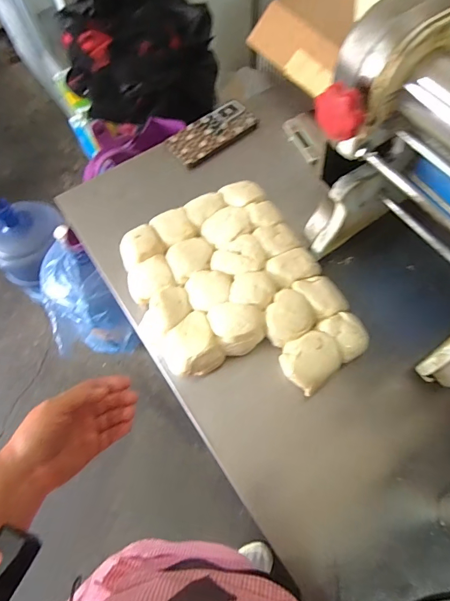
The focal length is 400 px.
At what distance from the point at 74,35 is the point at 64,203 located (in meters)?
0.48

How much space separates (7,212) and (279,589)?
3.802ft

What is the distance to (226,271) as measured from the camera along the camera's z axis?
0.57 meters

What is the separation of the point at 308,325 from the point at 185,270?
0.633 feet

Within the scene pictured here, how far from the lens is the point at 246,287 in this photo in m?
0.55

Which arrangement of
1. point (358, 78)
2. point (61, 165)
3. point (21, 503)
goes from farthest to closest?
point (61, 165) → point (21, 503) → point (358, 78)

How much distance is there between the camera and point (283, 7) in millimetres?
754

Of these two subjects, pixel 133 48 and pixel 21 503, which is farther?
pixel 133 48

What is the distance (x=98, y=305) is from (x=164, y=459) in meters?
0.55

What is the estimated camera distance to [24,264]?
1251 mm

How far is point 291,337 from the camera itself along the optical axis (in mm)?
527

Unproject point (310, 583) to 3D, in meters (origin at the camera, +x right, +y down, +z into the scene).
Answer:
(0.100, 0.326, 0.471)

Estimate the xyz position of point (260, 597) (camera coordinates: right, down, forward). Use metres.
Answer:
(0.031, 0.261, 0.361)

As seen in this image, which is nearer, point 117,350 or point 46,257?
point 46,257

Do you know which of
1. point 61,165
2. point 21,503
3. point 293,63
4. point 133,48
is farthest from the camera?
point 61,165

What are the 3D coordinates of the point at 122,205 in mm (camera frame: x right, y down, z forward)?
(-185, -172, 717)

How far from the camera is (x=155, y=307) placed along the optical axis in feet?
1.81

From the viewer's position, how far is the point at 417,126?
349mm

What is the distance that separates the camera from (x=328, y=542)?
0.48 m

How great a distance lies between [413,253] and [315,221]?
0.20 meters

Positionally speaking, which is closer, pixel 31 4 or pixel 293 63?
pixel 293 63

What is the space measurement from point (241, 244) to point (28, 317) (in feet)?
3.87

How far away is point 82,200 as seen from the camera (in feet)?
2.24
